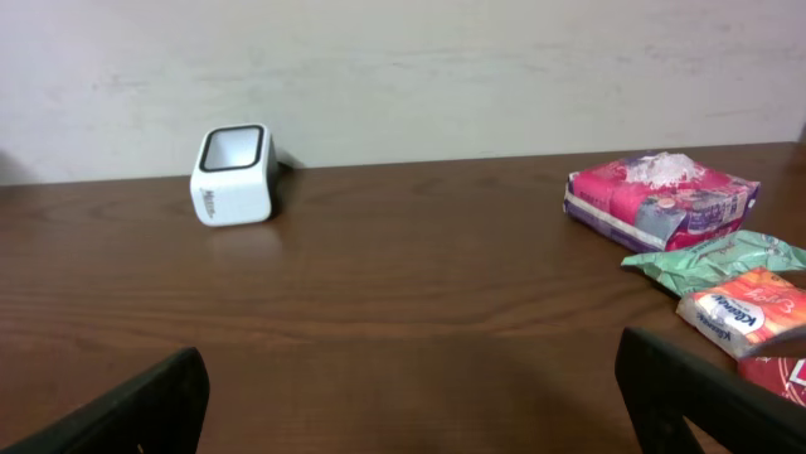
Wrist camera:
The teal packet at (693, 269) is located 32.5 centimetres from the end effector's fingertips.
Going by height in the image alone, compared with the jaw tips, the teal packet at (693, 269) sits higher.
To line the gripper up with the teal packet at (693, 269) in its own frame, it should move 23.2 centimetres right and 9.4 centimetres down.
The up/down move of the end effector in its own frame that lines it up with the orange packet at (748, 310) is 9.9 centimetres down.
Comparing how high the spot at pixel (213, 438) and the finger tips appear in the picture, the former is lower.
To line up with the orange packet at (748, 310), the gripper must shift right.
